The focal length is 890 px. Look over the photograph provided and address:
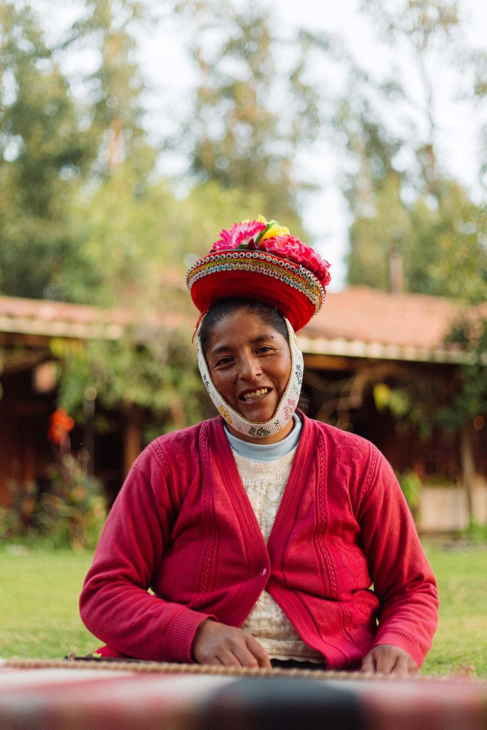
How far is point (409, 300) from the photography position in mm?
17609

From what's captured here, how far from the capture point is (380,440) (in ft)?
47.6

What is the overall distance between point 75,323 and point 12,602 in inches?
189

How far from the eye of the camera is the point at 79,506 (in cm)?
1000

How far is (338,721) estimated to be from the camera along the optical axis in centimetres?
103

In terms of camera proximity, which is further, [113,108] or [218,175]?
[218,175]

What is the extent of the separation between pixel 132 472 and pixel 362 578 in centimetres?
63

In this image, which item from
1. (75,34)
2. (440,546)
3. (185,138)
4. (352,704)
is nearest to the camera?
(352,704)

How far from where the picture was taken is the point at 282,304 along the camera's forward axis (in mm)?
2389

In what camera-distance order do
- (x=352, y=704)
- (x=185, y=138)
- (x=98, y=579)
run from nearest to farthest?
1. (x=352, y=704)
2. (x=98, y=579)
3. (x=185, y=138)

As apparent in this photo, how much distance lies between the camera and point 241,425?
229 centimetres

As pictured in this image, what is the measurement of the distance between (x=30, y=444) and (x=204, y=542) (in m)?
11.3

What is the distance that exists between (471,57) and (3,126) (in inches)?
335

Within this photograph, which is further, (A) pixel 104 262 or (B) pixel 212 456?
(A) pixel 104 262

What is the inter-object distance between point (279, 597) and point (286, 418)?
1.53 ft

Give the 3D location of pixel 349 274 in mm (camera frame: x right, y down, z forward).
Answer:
(3597, -3080, 30203)

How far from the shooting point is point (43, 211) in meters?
15.8

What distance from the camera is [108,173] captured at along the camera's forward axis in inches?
704

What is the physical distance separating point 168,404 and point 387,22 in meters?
11.1

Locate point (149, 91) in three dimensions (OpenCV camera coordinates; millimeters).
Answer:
(-2150, -6253, 20219)

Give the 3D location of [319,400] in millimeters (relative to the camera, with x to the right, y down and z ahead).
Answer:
(1130, 527, 13125)

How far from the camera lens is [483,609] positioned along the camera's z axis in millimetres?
5402

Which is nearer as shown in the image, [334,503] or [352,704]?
[352,704]
